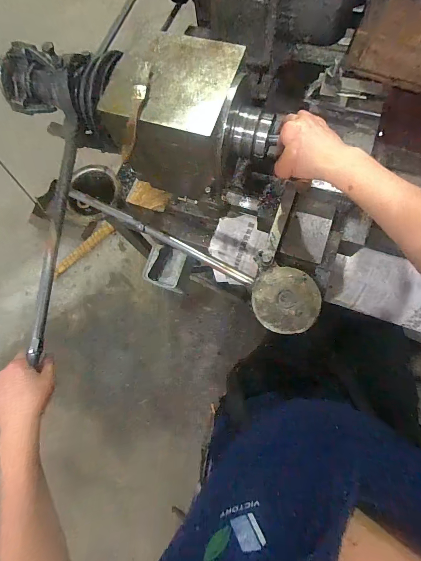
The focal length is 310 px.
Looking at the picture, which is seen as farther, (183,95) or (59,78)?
(59,78)

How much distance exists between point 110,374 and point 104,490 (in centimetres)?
42.6

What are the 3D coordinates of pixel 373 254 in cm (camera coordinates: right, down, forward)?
(31.6, -5.1, 58.9)

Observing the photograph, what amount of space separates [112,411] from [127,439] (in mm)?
130

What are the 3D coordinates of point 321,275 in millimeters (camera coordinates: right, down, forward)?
(180, -8, 497)

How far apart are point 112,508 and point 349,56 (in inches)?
60.72

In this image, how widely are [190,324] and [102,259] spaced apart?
526 millimetres

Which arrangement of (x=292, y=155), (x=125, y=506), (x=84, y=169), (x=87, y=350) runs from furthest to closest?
(x=87, y=350) > (x=125, y=506) > (x=84, y=169) > (x=292, y=155)

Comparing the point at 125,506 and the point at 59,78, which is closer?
the point at 59,78

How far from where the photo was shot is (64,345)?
1417 mm

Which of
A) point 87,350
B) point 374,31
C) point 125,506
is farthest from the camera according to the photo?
point 87,350

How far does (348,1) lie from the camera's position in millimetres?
510

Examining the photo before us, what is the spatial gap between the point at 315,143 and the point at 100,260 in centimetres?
128.7

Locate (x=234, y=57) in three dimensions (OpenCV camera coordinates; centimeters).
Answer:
(3.4, -31.5, 41.8)

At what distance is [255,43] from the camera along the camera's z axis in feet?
1.816

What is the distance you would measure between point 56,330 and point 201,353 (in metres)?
0.671

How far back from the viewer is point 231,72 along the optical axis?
1.358ft

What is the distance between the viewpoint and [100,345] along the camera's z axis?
1422 mm

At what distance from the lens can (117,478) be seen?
49.10 inches

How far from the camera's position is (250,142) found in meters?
0.457

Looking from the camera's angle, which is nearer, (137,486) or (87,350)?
(137,486)

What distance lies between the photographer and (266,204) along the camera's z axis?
0.530 meters

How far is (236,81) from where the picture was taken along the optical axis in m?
0.409
